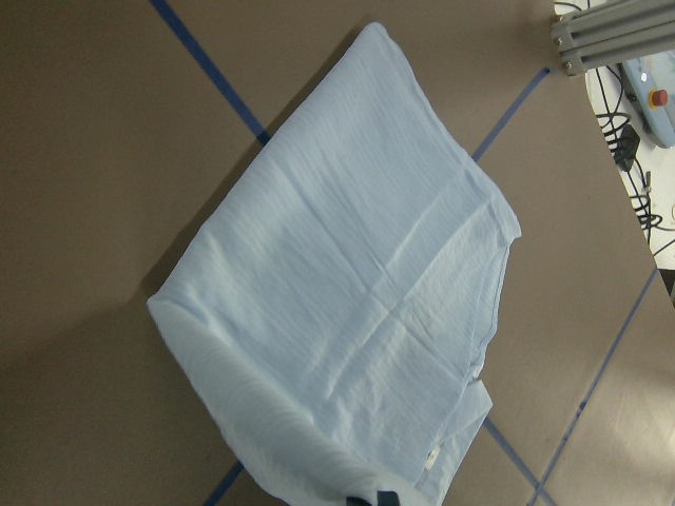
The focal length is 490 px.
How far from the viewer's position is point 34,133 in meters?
0.305

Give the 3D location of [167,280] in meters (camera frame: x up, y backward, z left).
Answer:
(-0.018, -0.356, 0.124)

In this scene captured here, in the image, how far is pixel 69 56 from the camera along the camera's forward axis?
31.2cm

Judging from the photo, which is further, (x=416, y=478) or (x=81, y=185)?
(x=416, y=478)

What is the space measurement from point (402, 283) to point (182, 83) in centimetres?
26.4

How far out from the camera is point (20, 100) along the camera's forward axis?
299mm

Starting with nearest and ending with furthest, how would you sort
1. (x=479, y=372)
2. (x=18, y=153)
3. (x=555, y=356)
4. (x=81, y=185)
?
(x=18, y=153) < (x=81, y=185) < (x=479, y=372) < (x=555, y=356)

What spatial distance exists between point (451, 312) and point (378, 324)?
101 mm

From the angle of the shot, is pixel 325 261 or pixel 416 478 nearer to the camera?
pixel 325 261

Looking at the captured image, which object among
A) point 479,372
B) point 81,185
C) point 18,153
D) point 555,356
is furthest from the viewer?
point 555,356

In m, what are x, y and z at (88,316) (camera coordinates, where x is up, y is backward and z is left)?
(-0.041, -0.328, 0.167)

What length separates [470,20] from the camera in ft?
1.677

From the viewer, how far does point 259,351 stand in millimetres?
402

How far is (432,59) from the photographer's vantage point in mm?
487

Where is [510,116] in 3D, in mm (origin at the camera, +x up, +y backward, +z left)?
(159, -558, -197)

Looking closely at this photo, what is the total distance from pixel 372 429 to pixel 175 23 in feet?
1.268

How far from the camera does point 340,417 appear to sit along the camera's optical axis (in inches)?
17.79

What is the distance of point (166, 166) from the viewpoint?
351 millimetres

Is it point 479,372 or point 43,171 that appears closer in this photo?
point 43,171

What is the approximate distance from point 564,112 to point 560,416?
0.401 metres

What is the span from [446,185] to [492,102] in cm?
11.5

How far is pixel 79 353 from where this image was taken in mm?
327

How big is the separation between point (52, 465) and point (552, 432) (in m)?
0.585
